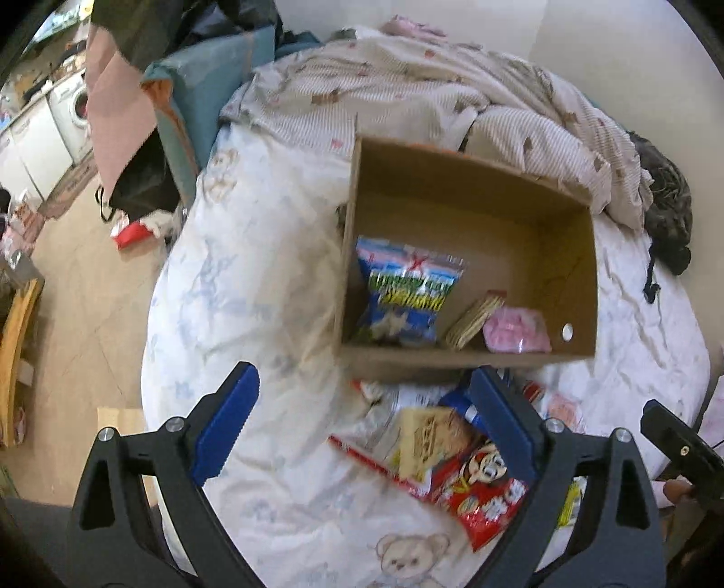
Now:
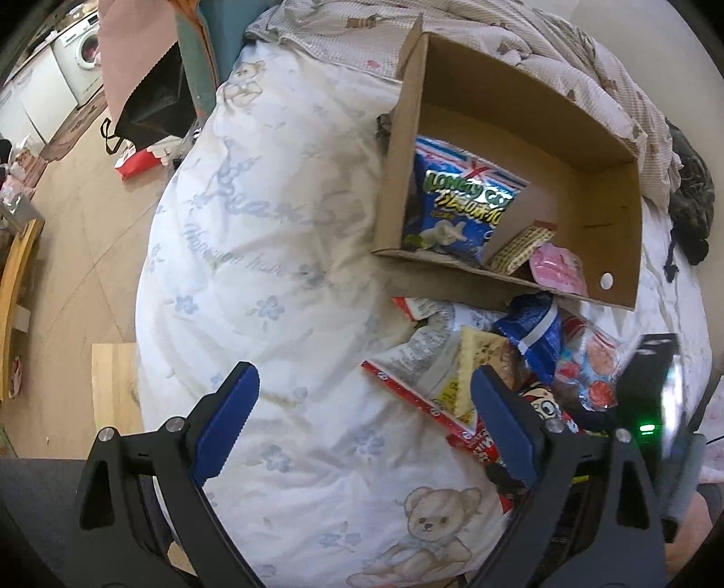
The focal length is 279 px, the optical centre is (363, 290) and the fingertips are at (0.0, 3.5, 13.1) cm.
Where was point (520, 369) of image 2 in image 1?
[471, 430]
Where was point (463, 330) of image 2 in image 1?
[402, 411]
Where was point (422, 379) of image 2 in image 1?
[376, 449]
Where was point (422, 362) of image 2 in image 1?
[373, 435]
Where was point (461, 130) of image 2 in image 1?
[410, 214]
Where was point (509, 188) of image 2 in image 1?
[449, 274]
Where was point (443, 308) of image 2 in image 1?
[388, 391]
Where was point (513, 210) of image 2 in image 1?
[465, 284]
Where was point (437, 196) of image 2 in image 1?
[380, 294]
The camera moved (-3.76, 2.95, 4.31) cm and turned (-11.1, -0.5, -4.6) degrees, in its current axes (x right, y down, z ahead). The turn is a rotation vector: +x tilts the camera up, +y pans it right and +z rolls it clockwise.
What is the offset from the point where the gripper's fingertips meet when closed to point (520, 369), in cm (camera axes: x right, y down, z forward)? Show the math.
Same point in image 1: (471, 430)
Lens distortion: too large to triangulate
Depth by eye ≈ 19.9 cm
Right of the camera ≈ 13.0 cm
Down from the camera ≈ 6.6 cm
From the fingertips = (right, down, depth) - fingertips = (13.0, 6.6, 19.9) - (0.0, 3.5, 13.1) = (13.0, 3.1, 6.8) cm
Between the fingers? no
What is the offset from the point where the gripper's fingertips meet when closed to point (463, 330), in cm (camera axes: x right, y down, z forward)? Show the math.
Same point in image 1: (402, 411)
Lens distortion: small
Corrected for the turn = (402, 411) rotated by (11.1, 0.5, 4.6) degrees = (395, 354)
Disparity in x = 395 - 463 = -68 px
Pixels from centre = 395 - 363 = 32 px
Depth = (focal length × move right - pixels from centre × move ahead) / disparity = (279 × (-3.76) - 32 × 4.31) / (-68) = (-1049.04 - 137.92) / (-68) = -1186.96 / (-68) = 17.5 cm
Right of the camera ≈ 6.6 cm
Down from the camera ≈ 2.7 cm
From the fingertips = (right, down, depth) - fingertips = (6.6, 2.7, 17.5) - (0.0, 3.5, 13.1) = (6.6, -0.8, 4.4) cm
Between the fingers? no
